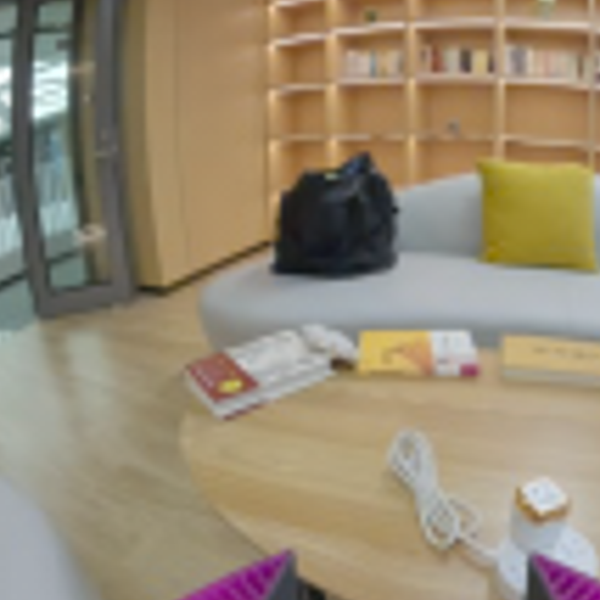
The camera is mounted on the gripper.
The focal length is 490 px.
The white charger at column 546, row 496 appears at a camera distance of 36.7cm.
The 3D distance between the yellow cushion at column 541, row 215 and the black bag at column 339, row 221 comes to 66.3cm.
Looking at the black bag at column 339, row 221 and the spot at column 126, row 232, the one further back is the spot at column 126, row 232.
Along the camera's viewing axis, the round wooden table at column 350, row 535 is 46.8cm out.
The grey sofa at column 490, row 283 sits 132.4cm from the camera.
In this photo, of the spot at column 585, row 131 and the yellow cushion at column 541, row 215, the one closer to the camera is the yellow cushion at column 541, row 215.
